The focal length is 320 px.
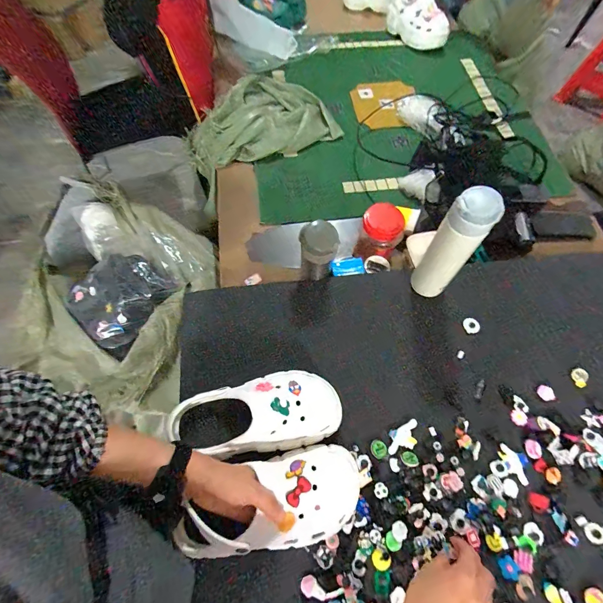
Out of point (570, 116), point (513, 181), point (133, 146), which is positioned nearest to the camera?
point (513, 181)

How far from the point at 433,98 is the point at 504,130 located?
0.758 feet

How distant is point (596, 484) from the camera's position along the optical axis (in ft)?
1.621

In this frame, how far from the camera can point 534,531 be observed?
46.1cm

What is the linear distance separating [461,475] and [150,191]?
1.715m

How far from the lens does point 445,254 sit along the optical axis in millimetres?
519

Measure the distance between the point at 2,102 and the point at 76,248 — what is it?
50.88 inches

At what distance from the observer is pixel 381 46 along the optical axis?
1148mm

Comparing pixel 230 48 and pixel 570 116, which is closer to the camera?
pixel 230 48

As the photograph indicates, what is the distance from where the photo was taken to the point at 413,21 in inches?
43.65

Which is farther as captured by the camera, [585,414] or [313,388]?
[585,414]

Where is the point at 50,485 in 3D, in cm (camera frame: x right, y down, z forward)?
(-23.8, 17.4, 30.5)

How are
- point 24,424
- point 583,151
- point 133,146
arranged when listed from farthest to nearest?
point 583,151
point 133,146
point 24,424

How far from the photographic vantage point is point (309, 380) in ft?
1.575

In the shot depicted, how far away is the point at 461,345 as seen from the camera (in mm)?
585

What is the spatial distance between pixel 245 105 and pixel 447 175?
60.7 cm

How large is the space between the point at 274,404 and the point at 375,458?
0.193m

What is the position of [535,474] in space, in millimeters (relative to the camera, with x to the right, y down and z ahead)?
(357, 265, 491)

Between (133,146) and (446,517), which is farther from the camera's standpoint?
(133,146)

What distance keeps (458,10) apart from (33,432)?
185.0cm

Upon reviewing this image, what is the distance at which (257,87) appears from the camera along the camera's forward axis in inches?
36.80

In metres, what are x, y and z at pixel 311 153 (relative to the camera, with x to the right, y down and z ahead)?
(0.029, -0.434, 0.939)

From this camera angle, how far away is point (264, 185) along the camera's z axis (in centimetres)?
97.7
